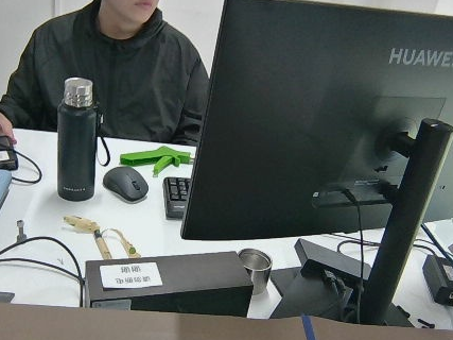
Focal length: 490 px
Considering only width, is the mouse narrow enough to pass between fingers opened to 20 centimeters? Yes or no? -> Yes
Given that the dark flask won't move, must the big black monitor go left or right to reach it? -> left
The black keyboard at (176, 186) is the destination. Which way should the dark flask be pushed: left or right? -> right
Vertically in the frame, which direction is the black keyboard at (176, 186) from the big black monitor: down or up? -> down
is the dark flask narrow enough for a gripper opening of 10 centimeters? Yes or no? -> Yes
Which horizontal direction does the mouse take toward the big black monitor in this image, right or left? -> right
Seen from the camera, does the big black monitor have to move closer or farther to get over to the black keyboard at (176, 186)? -> farther
With respect to the camera, is the mouse moved farther or closer when it's brought to the big black monitor? -> closer
